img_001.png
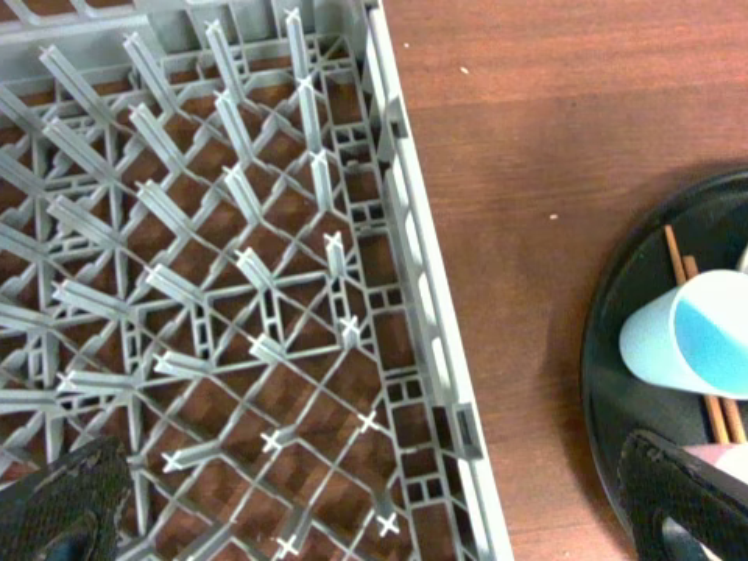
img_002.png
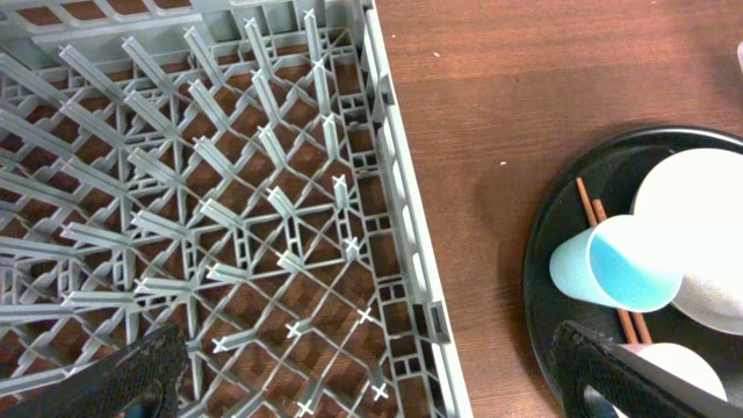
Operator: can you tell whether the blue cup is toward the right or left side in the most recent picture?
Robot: right
